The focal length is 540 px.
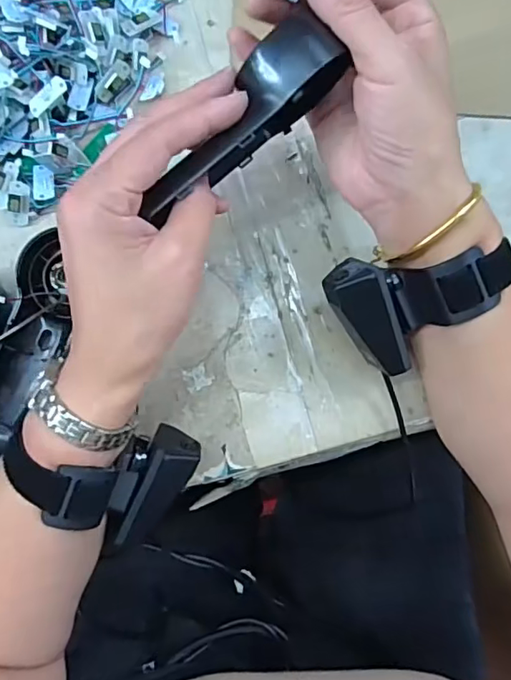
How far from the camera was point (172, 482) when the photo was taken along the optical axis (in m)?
0.31

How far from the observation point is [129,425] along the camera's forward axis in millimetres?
286

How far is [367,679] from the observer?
291mm

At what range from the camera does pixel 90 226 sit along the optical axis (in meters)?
0.23

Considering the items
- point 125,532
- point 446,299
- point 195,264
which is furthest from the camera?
point 125,532

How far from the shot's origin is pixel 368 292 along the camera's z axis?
0.962 feet

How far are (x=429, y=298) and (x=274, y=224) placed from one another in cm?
12.6

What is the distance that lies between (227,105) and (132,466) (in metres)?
0.20

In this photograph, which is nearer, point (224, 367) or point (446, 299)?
point (446, 299)

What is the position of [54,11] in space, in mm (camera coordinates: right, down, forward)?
(-139, -227, 357)

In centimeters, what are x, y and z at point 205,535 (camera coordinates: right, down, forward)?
(-4.7, 18.3, 51.7)

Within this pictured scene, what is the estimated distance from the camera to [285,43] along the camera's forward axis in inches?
10.29

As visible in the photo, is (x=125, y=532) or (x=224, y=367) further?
(x=224, y=367)

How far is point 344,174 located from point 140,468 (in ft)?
0.65

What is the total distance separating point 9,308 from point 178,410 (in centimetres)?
12.4

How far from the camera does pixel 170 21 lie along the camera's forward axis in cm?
38.1

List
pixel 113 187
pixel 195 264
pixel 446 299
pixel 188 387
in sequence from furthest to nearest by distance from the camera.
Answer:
pixel 188 387, pixel 446 299, pixel 195 264, pixel 113 187

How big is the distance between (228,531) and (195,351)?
0.25 metres

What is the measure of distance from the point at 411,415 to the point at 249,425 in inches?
4.23

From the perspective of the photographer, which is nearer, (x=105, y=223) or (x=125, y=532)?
(x=105, y=223)

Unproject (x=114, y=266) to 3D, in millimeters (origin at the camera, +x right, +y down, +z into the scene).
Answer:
(-63, -33, 237)

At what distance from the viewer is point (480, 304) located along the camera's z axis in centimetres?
28.6

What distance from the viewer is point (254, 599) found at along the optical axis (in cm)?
44.8
